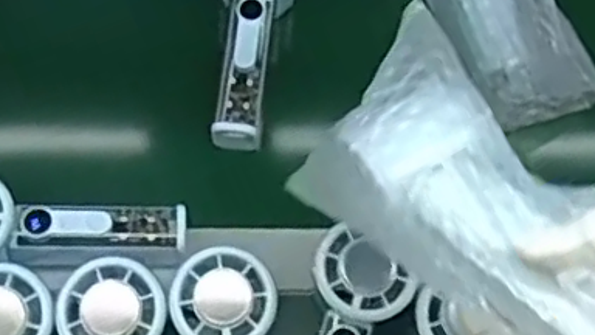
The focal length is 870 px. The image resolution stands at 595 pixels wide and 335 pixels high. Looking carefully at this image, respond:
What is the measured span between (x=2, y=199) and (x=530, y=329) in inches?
12.34

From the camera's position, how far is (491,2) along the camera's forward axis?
22.29 inches

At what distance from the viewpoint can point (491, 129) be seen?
36.0cm

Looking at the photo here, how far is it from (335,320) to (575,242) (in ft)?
0.679

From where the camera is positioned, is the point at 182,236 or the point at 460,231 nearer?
the point at 460,231

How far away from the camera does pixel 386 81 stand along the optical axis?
368mm

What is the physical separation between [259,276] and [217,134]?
0.108 m

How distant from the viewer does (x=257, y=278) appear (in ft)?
1.580

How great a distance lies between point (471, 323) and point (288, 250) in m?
0.209

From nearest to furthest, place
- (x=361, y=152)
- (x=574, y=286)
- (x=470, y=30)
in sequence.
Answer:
(x=574, y=286), (x=361, y=152), (x=470, y=30)

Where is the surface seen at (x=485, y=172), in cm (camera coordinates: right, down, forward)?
(7.3, 0.2, 34.1)

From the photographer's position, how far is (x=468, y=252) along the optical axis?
0.312m

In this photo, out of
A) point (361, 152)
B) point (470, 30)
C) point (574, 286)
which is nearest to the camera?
point (574, 286)

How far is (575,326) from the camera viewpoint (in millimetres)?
286

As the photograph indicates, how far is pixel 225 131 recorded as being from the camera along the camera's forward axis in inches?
21.40

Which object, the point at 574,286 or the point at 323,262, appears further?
the point at 323,262

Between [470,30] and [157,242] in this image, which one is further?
[470,30]

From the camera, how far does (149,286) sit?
47.3 cm

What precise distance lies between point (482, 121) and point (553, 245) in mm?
71

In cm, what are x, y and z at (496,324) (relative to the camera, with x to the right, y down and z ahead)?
(7.0, 5.5, 31.3)

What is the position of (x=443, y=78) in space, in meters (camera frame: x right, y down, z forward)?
(0.061, -0.037, 0.363)

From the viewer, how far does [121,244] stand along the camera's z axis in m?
0.501

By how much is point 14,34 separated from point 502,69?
0.368 meters
